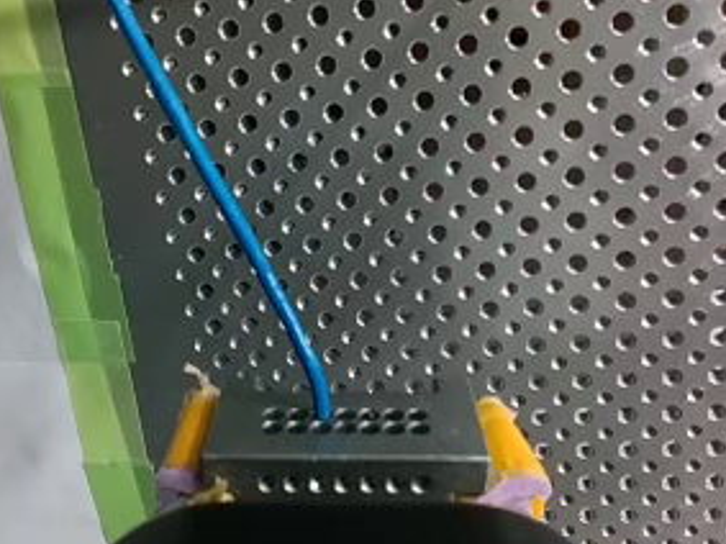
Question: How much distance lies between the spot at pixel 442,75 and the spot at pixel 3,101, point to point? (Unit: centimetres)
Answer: 20.7

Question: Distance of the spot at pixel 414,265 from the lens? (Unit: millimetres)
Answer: 365

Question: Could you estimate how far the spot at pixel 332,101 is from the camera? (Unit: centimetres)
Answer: 34.2

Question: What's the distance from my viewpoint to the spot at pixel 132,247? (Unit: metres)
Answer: 0.386

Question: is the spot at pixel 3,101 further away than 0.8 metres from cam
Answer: no

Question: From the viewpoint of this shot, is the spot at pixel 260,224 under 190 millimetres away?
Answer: no

